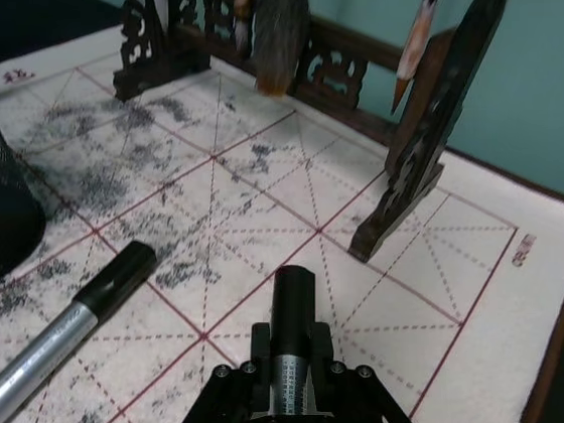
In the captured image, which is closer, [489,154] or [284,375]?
[284,375]

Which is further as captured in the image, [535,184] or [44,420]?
[535,184]

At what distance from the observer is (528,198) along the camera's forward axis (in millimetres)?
296

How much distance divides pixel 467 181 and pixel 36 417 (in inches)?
11.99

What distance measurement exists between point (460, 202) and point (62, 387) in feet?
0.882

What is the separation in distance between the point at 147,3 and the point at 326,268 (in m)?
0.252

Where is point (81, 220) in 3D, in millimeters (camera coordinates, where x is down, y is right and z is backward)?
(5, -128, -248)

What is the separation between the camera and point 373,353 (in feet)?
0.672

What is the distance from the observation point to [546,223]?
0.920ft

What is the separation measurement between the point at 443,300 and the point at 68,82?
35.9 centimetres

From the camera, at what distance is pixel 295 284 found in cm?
17.3

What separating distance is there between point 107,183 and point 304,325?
18.3 cm

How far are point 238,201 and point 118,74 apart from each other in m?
0.170

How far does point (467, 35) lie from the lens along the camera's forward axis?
0.181 meters

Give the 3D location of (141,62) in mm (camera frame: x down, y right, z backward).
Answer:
(-130, -123, -341)

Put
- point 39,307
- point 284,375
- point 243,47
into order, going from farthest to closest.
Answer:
point 243,47
point 39,307
point 284,375

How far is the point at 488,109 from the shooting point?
31.0 cm

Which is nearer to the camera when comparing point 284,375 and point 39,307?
point 284,375

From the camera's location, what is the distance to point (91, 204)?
0.257 meters

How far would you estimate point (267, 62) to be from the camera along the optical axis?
0.239 meters

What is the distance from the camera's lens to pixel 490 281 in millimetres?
242

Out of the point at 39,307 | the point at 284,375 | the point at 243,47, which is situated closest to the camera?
the point at 284,375

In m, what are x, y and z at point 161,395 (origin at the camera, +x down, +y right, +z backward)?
(0.085, -0.056, -0.181)
